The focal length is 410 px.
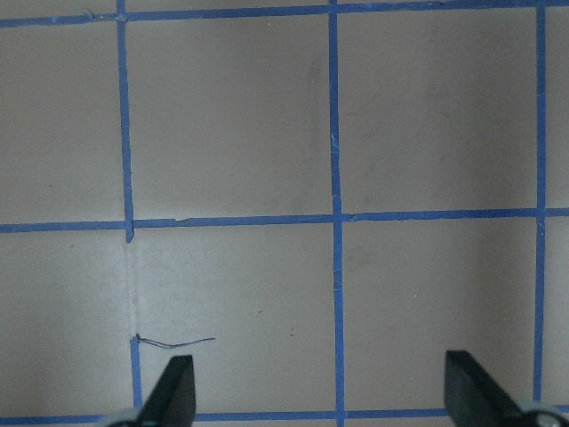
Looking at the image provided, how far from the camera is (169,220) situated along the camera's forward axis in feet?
1.61

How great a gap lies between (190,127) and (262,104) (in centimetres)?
8.8

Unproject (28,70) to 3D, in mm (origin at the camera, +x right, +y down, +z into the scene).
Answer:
(-302, -167, 481)

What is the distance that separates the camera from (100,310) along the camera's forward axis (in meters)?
0.50

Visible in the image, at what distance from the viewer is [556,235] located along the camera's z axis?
0.49 meters

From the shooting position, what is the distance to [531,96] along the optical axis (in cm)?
47.6

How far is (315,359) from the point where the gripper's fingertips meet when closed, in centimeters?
36.1

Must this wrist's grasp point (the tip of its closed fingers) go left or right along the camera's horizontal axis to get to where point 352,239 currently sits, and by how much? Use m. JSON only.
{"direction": "right", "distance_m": 0.067}

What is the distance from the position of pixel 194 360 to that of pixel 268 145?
0.28m

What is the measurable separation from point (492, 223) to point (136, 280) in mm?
428

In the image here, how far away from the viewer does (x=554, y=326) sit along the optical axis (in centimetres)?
49.4

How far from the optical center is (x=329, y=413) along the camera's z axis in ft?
1.65

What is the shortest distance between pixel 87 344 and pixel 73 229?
14.1 cm

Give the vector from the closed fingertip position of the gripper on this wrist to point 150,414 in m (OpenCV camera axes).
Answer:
(-0.048, -0.004, -0.050)

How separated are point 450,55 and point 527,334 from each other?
1.122ft

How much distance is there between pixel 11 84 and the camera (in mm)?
483

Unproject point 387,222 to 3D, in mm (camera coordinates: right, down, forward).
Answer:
(119, 11, 488)

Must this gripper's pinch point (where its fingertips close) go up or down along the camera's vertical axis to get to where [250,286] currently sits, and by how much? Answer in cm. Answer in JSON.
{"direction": "down", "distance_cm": 2.9}

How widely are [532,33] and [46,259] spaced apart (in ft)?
2.06

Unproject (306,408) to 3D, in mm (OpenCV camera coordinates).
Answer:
(24, 238, 504)

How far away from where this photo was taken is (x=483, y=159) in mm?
482

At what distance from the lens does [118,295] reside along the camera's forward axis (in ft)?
1.63
